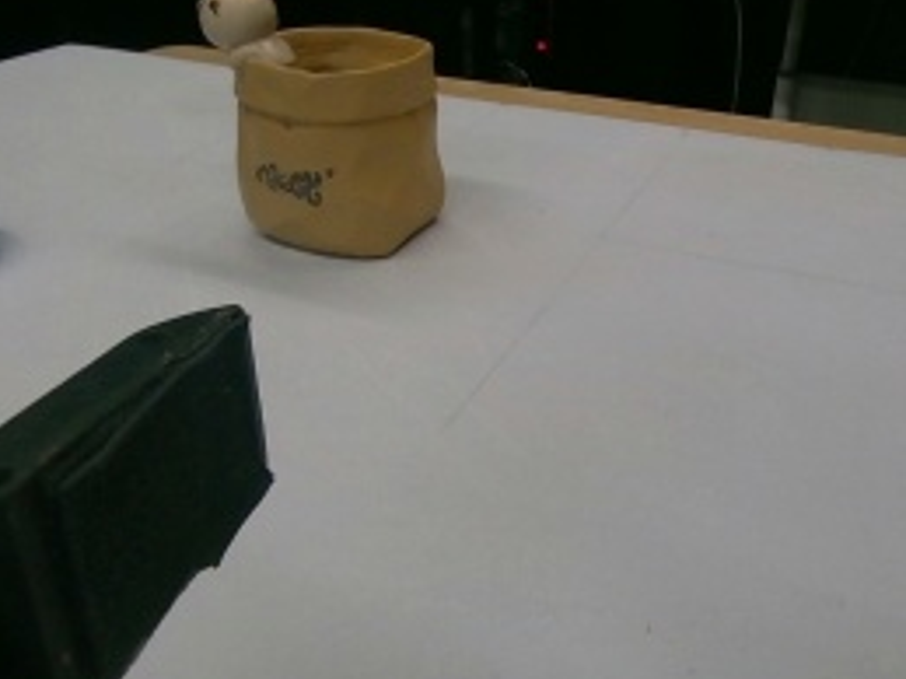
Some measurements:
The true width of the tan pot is 7.8 cm.
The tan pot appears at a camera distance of 28.8 cm.
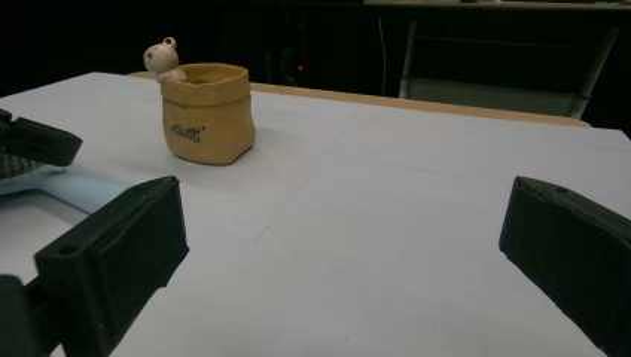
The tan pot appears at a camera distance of 26.5 cm.
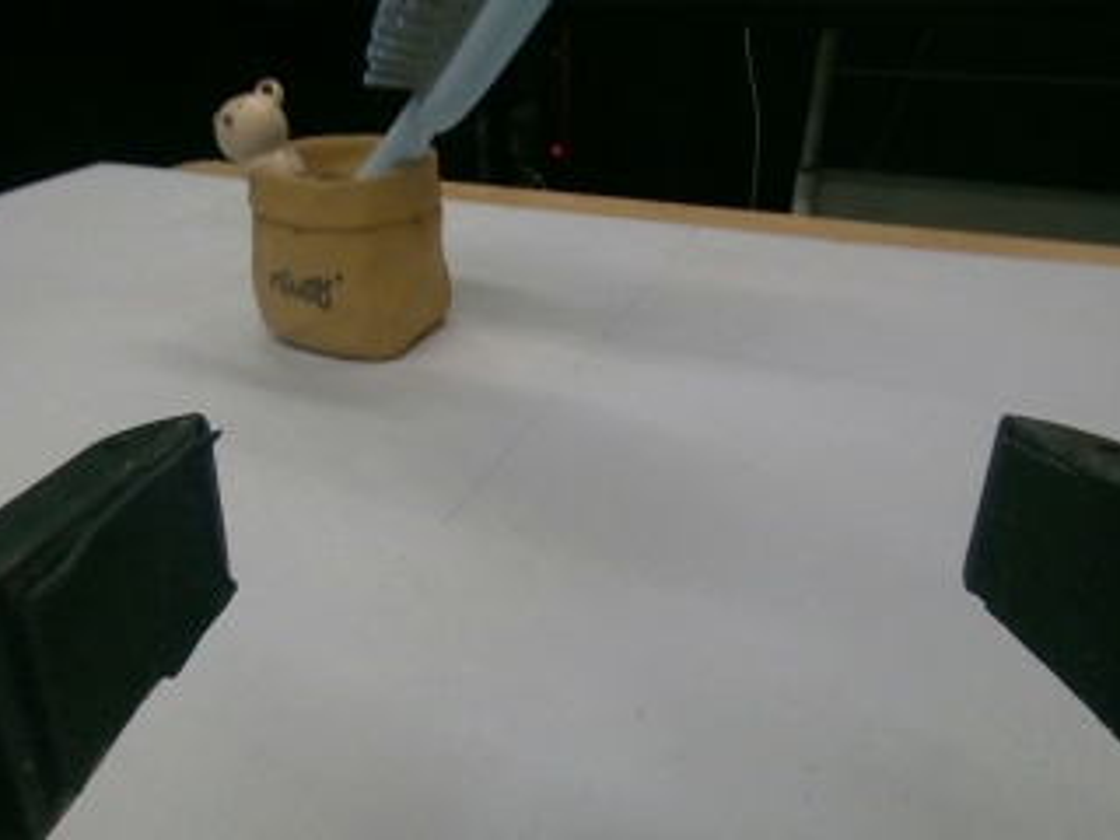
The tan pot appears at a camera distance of 29.1 cm.
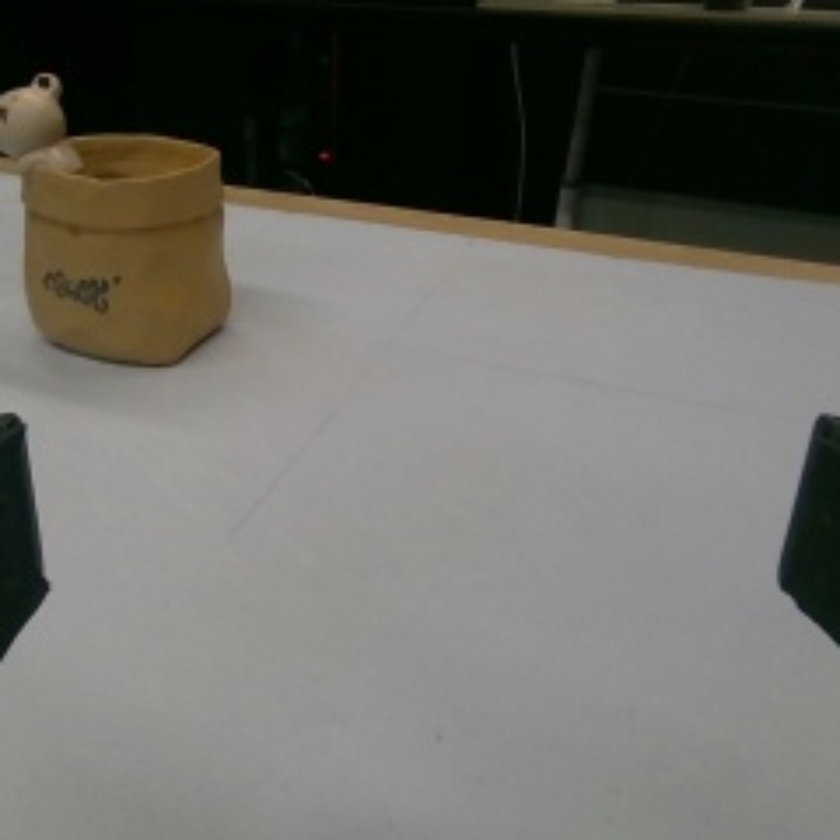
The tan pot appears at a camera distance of 28.7 cm.
